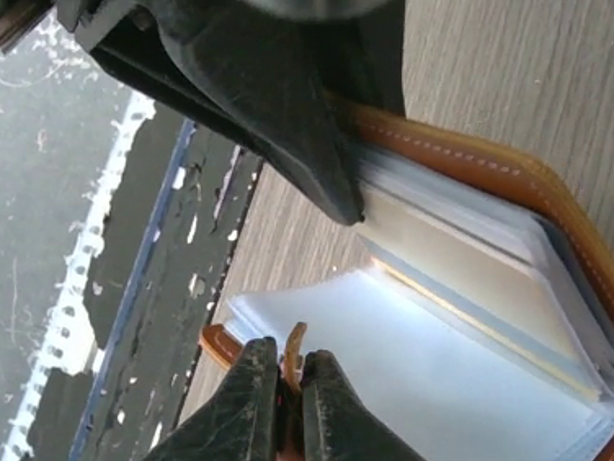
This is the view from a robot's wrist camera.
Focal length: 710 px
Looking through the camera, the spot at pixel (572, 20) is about 22cm away.
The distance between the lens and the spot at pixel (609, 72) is 21cm.
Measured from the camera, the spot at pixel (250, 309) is 20cm away.
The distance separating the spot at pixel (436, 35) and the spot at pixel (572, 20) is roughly 5cm.
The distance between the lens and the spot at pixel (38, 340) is 37cm.
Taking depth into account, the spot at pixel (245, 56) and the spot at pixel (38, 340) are 30cm apart.
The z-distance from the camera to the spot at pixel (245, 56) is 12cm.
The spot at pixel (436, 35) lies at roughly 26cm from the camera.
